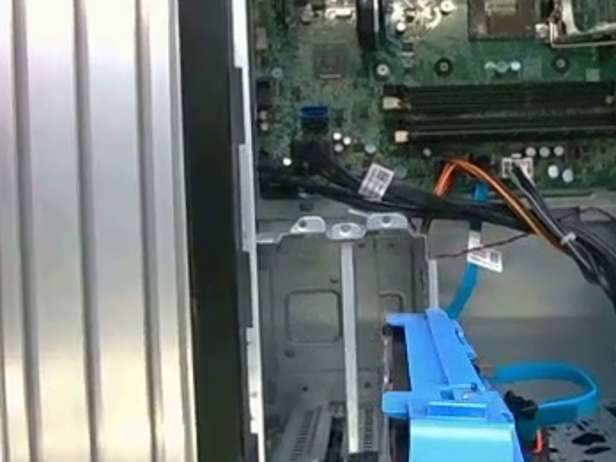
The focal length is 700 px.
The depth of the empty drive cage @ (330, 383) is 46.2 centimeters.
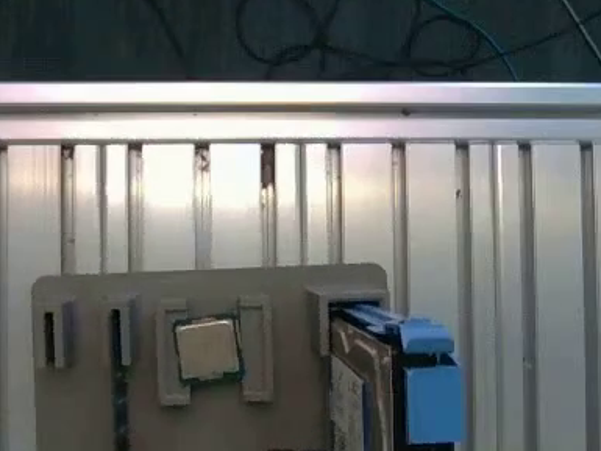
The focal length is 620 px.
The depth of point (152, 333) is 35.0 centimeters.
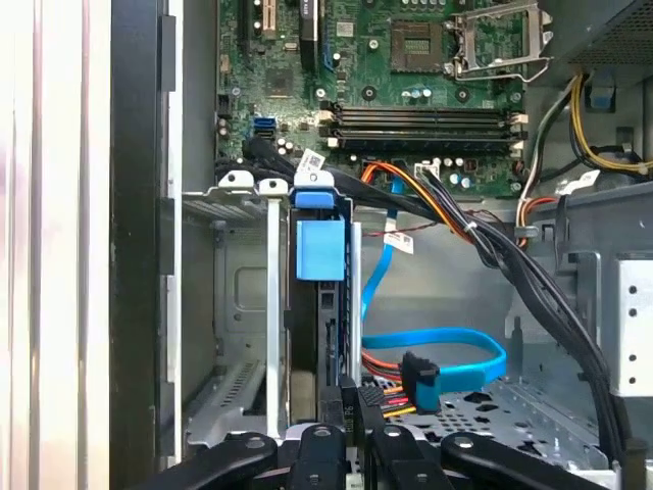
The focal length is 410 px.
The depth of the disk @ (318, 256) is 17.8 centimeters.
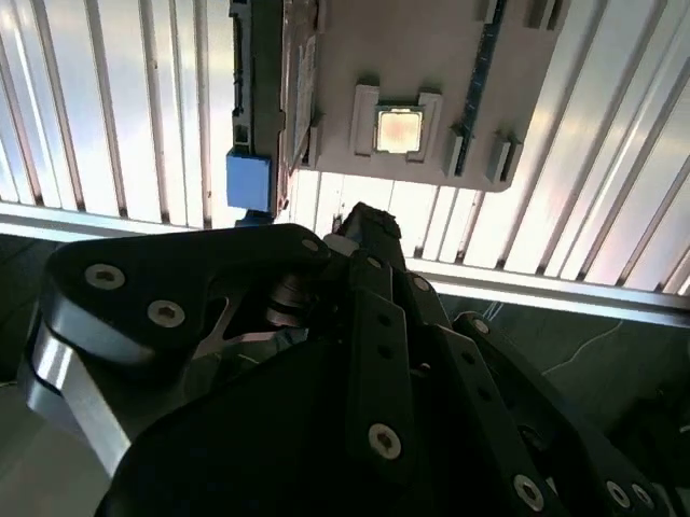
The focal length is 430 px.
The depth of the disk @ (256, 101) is 18.8 centimeters.
